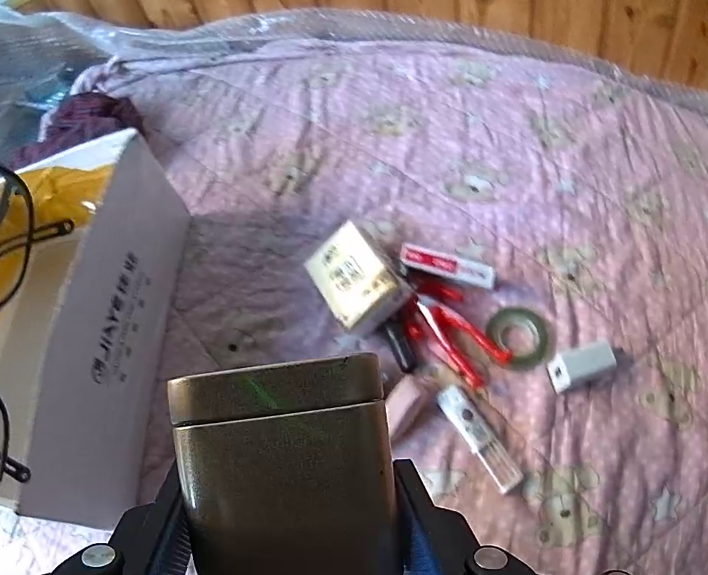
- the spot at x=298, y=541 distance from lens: 85 mm
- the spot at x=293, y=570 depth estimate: 83 mm
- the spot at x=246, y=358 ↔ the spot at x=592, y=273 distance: 296 mm
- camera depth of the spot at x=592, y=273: 352 mm
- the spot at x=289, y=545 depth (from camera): 84 mm
